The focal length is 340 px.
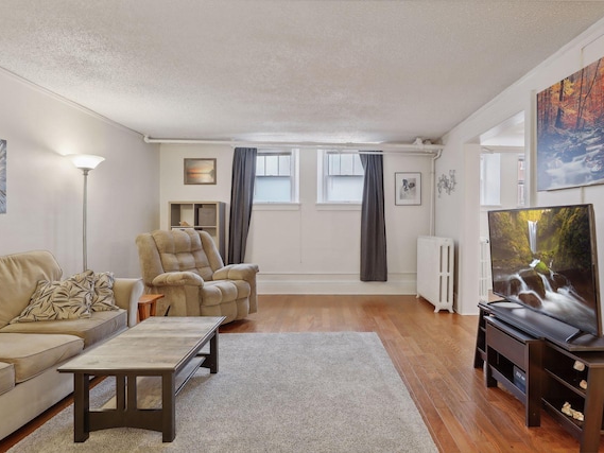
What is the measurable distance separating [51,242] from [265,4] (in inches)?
121

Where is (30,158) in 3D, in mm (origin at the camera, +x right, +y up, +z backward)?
(-2464, 618, -3157)

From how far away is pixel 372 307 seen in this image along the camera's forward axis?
4608mm

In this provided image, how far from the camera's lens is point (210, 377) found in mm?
2552

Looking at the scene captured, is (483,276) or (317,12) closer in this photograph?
(317,12)

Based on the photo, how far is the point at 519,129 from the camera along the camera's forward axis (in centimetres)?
429

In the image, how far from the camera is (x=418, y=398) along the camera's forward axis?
222cm

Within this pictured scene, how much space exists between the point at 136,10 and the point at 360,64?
1538 mm

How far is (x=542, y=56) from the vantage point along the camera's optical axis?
243 cm

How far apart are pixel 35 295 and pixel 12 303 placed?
0.14m

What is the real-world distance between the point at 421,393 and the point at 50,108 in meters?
4.15

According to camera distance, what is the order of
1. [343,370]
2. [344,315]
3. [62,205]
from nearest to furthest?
[343,370], [62,205], [344,315]

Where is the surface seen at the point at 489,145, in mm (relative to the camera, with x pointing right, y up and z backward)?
(2980, 1276, -5195)

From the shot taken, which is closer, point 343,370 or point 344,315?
point 343,370

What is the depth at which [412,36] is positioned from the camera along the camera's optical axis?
7.17ft

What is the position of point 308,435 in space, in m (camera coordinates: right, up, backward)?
(0.04, -1.14, -1.83)

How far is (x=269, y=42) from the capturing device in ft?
7.62

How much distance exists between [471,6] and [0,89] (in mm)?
3578

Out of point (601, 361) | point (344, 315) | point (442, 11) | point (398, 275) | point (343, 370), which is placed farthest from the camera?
point (398, 275)

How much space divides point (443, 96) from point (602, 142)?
1582mm

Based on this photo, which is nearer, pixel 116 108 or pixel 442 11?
pixel 442 11

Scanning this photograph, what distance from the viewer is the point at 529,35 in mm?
2155

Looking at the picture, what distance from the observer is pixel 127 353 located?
194cm
